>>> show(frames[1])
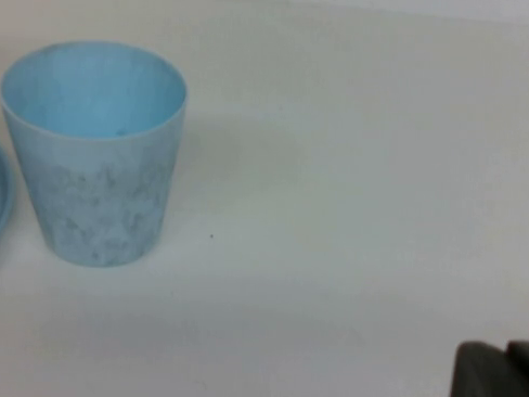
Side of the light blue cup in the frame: left.
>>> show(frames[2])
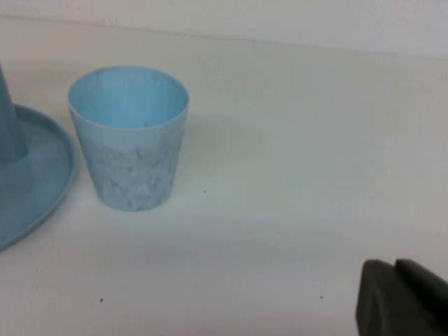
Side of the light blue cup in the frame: left.
